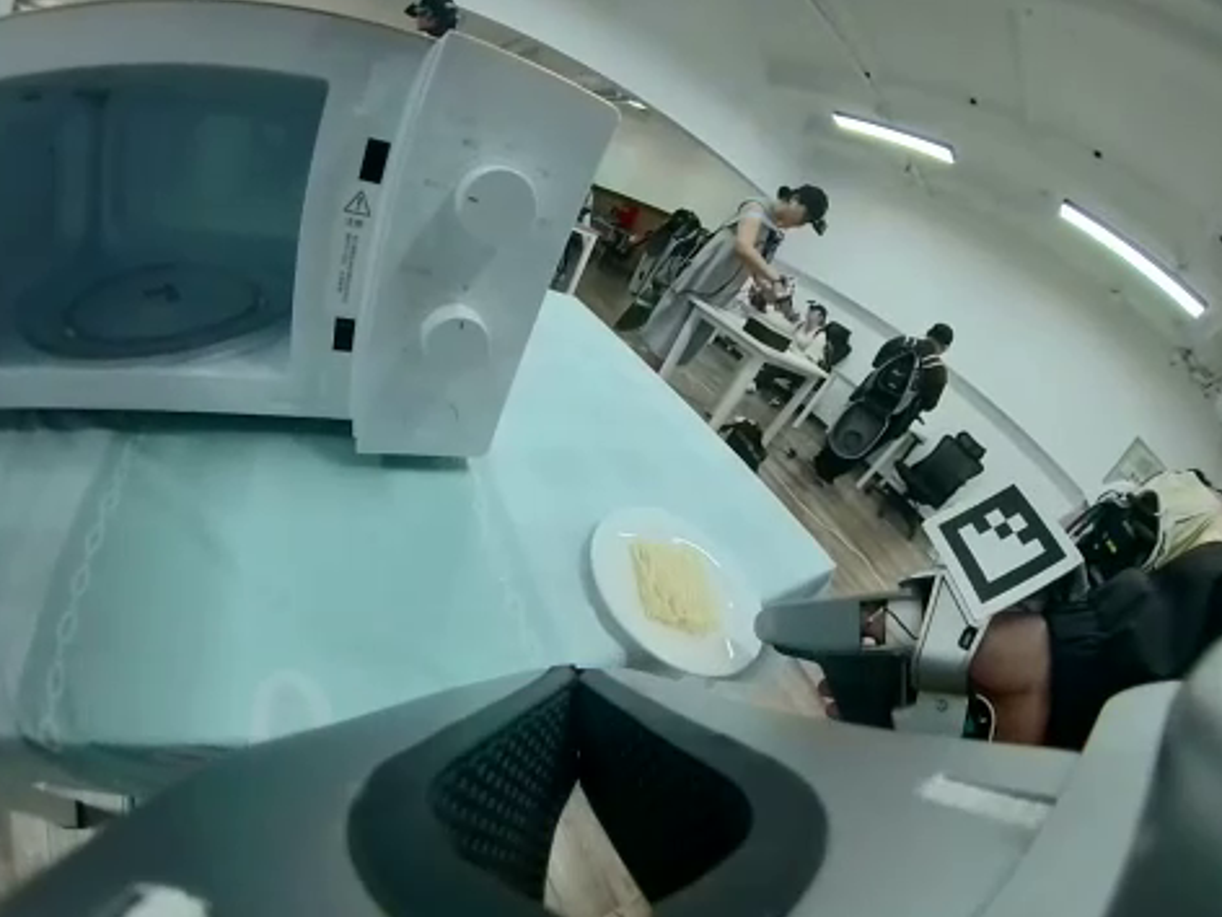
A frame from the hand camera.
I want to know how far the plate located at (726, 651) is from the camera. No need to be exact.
10in
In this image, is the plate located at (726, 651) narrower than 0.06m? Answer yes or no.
no
